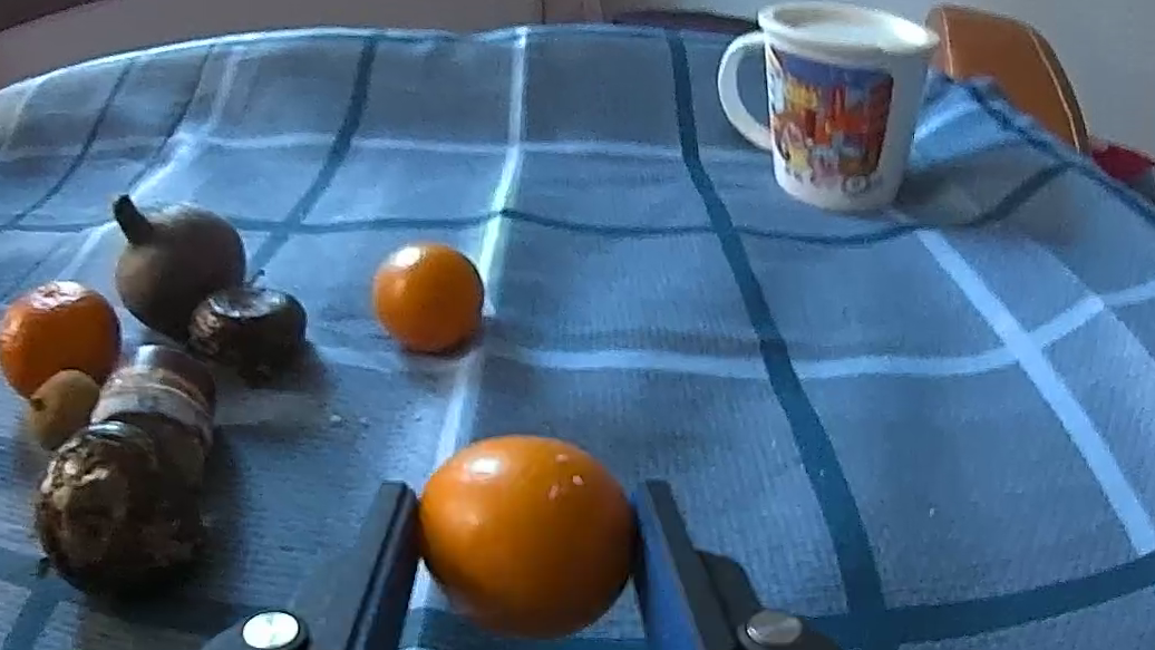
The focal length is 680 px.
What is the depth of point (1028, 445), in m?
0.172
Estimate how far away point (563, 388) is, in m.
0.206
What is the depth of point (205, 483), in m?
0.173
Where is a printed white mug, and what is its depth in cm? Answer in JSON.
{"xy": [844, 68], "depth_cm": 28.1}
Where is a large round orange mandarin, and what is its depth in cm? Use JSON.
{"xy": [527, 531], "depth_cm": 10.0}
